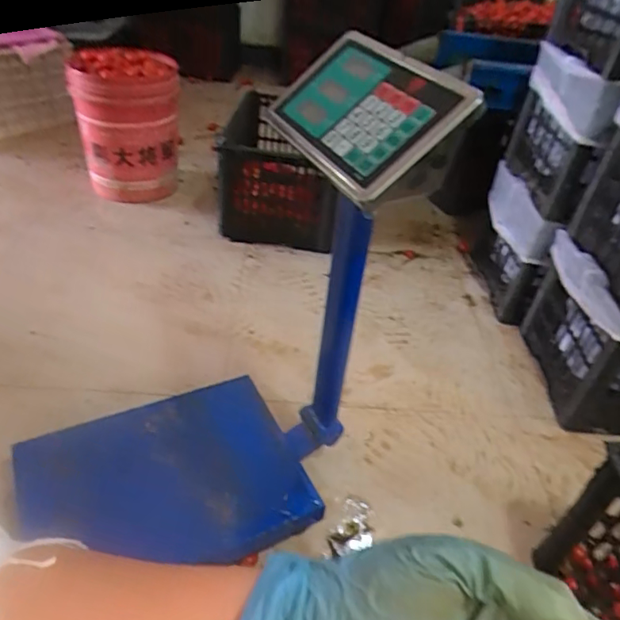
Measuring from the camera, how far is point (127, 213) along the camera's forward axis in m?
1.59

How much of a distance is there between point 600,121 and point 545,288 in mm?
383

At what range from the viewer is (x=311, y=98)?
60.4 centimetres

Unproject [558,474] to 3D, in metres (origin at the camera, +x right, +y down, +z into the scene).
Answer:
(0.462, 0.306, 0.978)

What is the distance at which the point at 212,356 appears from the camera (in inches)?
44.01

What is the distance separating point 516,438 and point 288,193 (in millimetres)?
867

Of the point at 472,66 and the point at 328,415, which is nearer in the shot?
the point at 328,415

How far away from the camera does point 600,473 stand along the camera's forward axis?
703 mm

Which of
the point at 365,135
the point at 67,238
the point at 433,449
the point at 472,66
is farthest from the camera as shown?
the point at 67,238

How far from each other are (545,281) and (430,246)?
0.42 metres

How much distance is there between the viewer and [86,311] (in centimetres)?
125.2

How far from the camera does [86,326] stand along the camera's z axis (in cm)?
120.1

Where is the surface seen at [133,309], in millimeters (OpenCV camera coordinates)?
(-419, -1, 1250)

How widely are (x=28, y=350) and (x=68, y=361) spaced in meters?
0.09

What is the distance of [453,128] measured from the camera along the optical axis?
0.50 metres

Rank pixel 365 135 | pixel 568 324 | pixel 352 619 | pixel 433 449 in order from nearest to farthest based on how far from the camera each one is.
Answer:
pixel 352 619 < pixel 365 135 < pixel 433 449 < pixel 568 324

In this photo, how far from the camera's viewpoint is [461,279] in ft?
4.80

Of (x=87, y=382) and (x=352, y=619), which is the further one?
(x=87, y=382)

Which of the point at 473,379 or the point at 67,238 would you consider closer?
the point at 473,379

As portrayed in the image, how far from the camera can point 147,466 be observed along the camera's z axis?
81.4cm

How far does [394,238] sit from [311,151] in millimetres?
1015

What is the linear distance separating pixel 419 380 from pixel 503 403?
18.1 cm

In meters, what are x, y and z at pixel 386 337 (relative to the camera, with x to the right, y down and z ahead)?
(0.182, 0.065, 1.248)
